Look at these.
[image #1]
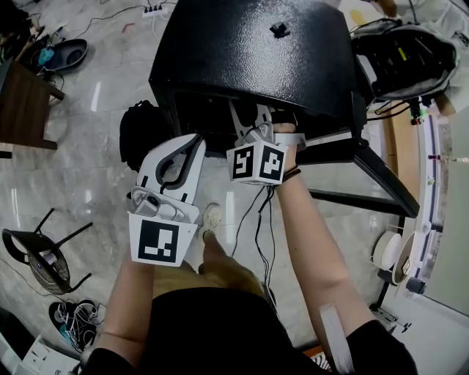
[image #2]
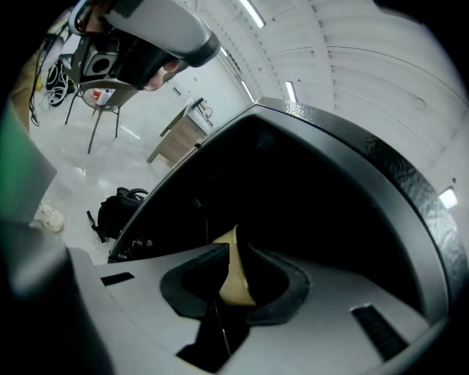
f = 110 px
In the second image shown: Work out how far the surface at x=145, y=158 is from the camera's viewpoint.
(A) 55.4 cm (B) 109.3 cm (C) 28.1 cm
B
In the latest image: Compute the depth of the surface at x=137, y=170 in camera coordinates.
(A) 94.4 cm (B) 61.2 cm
A
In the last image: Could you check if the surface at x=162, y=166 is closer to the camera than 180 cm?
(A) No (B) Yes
B
